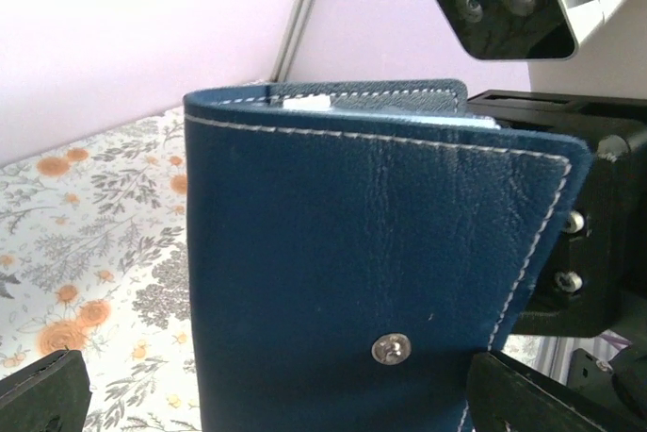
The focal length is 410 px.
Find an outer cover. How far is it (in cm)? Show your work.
Position in the image: (360, 264)
Edges: (189, 271), (544, 263)
Apparent size = √((544 - 189)² + (271 - 263)²) = 355 px
Real size ≈ 7.6 cm
Distance from the camera = focal length × real size / apparent size = 410 × 7.6 / 355 = 8.8 cm
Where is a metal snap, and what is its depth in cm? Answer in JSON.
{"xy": [391, 347], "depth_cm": 9.3}
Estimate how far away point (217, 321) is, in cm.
10.1
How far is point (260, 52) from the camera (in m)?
0.844
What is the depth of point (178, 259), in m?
0.520
